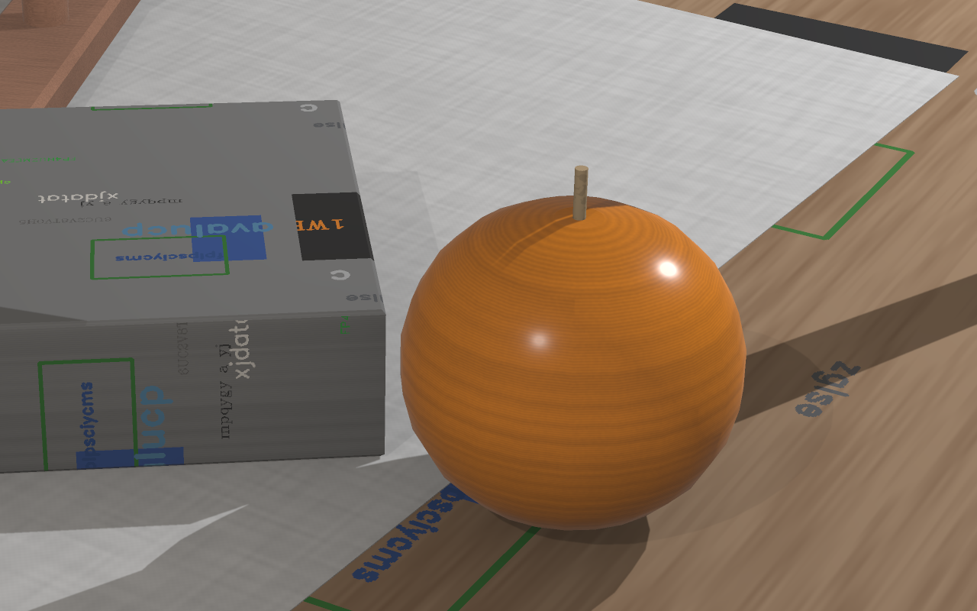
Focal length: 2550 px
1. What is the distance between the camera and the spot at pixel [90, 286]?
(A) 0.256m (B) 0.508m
(B) 0.508m
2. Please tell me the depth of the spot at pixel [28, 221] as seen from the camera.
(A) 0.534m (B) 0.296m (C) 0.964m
(A) 0.534m
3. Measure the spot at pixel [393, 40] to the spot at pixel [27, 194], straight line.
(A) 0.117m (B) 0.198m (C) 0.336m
(B) 0.198m
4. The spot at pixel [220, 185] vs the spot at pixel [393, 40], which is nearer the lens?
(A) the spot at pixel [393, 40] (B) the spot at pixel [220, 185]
(B) the spot at pixel [220, 185]
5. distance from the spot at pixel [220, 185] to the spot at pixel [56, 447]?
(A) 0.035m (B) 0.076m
(B) 0.076m
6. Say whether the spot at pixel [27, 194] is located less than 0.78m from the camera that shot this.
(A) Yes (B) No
(A) Yes
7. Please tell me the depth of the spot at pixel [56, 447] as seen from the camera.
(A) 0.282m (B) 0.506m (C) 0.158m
(B) 0.506m
